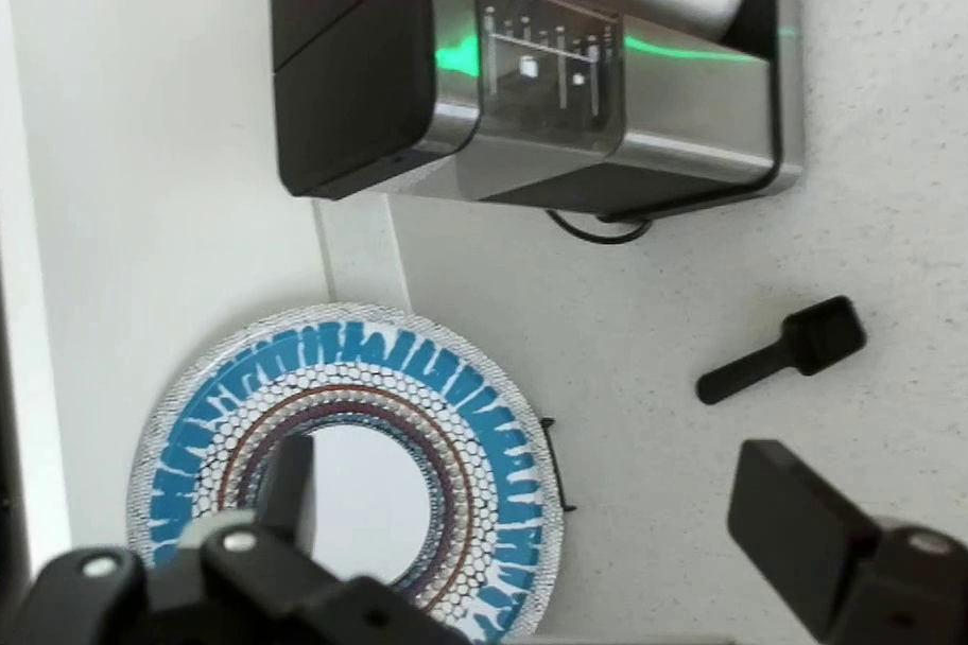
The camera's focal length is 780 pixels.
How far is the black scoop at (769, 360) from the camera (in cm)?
60.1
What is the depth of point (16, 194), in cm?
42.2
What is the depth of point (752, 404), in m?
0.620
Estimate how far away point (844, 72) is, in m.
0.543
